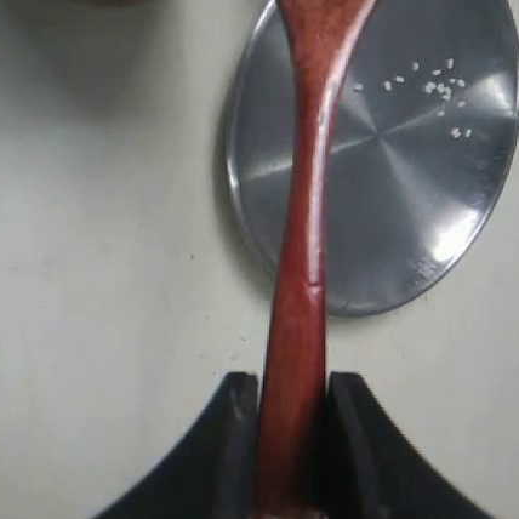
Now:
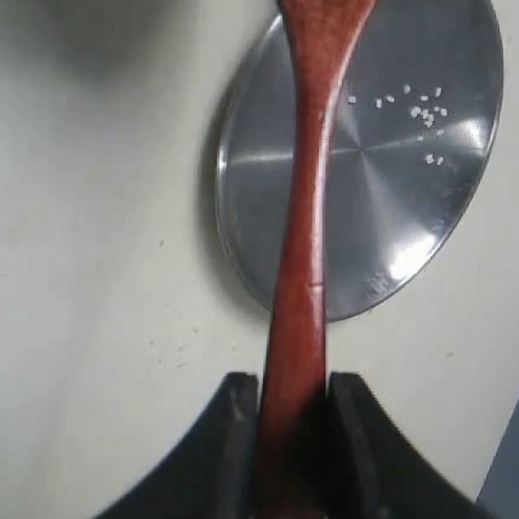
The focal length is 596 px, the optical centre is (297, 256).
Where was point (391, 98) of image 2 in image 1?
[400, 79]
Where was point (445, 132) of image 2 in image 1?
[467, 102]
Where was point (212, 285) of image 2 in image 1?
[251, 291]
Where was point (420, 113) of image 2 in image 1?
[435, 88]
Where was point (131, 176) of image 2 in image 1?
[149, 196]
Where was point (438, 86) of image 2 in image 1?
[449, 58]
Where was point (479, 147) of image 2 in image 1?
[508, 109]
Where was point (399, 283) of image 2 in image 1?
[447, 264]
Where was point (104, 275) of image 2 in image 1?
[142, 295]
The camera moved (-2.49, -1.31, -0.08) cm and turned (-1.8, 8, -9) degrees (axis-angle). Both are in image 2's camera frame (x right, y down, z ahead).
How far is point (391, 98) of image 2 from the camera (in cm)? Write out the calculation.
Same point in image 1: (400, 79)
Lens distortion: small
Corrected for the turn = (400, 79) rotated by (1.8, -8, 9) degrees = (344, 73)
Disparity in x = 344 − 391 = -47 px
Pixels from centre = 344 − 297 = 47 px
Depth = (focal length × move right − pixels from centre × move ahead) / disparity = (596 × (-2.49) − 47 × (-0.08)) / (-47) = (-1484.04 − (-3.76)) / (-47) = -1480.28 / (-47) = 31.5 cm
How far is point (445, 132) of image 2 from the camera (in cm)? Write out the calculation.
Same point in image 1: (467, 102)
Lens distortion: small
Corrected for the turn = (467, 102) rotated by (1.8, -8, 9) degrees = (404, 109)
Disparity in x = 404 − 445 = -41 px
Pixels from centre = 404 − 297 = 107 px
Depth = (focal length × move right − pixels from centre × move ahead) / disparity = (596 × (-2.49) − 107 × (-0.08)) / (-41) = (-1484.04 − (-8.56)) / (-41) = -1475.48 / (-41) = 36.0 cm
